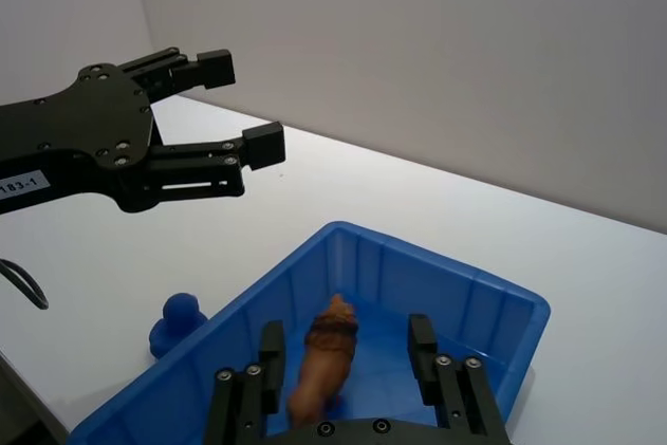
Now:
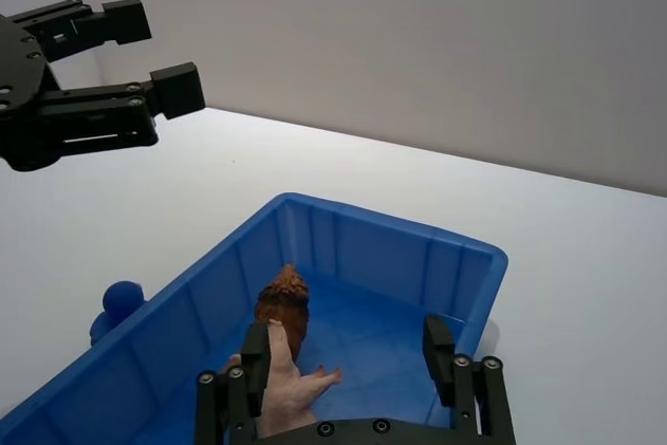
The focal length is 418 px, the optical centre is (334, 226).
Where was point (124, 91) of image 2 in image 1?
[220, 148]
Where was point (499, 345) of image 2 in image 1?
[534, 387]
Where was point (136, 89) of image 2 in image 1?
[231, 147]
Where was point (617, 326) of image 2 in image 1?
[654, 381]
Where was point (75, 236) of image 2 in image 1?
[132, 240]
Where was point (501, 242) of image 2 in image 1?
[539, 282]
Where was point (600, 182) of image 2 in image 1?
[644, 226]
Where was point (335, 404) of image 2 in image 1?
hidden
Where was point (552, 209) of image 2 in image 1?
[592, 252]
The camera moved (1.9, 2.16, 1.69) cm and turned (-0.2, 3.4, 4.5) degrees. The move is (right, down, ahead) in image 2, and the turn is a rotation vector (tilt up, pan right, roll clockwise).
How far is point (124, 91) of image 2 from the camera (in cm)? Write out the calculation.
Same point in image 1: (220, 148)
Lens distortion: small
Corrected for the turn = (220, 148) rotated by (0.2, -3.4, -4.5) degrees = (187, 155)
Parallax in y = 155 - 91 = 64 px
Pixels from centre = 155 - 226 = -71 px
Depth = (focal length × move down - pixels from centre × move ahead) / parallax = (418 × 2.16 - (-71) × 1.69) / 64 = (902.88 - (-119.99)) / 64 = 1022.87 / 64 = 16.0 cm
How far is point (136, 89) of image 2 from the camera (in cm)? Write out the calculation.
Same point in image 1: (231, 147)
Lens distortion: small
Corrected for the turn = (231, 147) rotated by (0.2, -3.4, -4.5) degrees = (198, 154)
Parallax in y = 154 - 89 = 65 px
Pixels from centre = 154 - 226 = -72 px
Depth = (focal length × move down - pixels from centre × move ahead) / parallax = (418 × 2.16 - (-72) × 1.69) / 65 = (902.88 - (-121.68)) / 65 = 1024.56 / 65 = 15.8 cm
